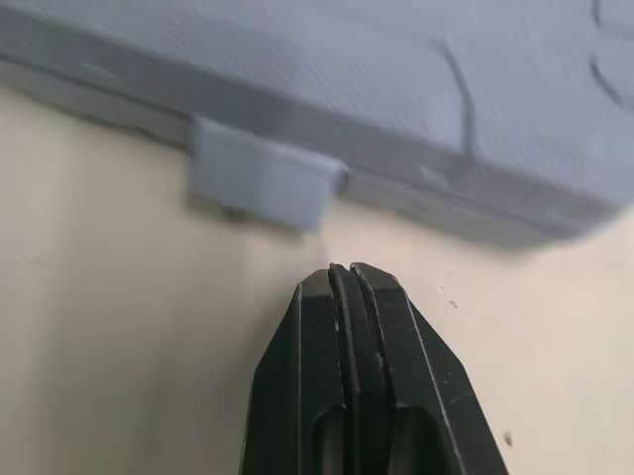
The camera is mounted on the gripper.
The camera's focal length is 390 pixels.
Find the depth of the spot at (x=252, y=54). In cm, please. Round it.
7 centimeters.
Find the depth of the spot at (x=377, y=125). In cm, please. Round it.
8 centimeters.
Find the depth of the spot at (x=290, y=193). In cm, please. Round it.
9 centimeters.
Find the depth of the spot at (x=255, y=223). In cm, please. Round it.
11 centimeters.
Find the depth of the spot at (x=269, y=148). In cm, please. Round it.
9 centimeters.
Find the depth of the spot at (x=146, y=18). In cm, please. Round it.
7 centimeters.
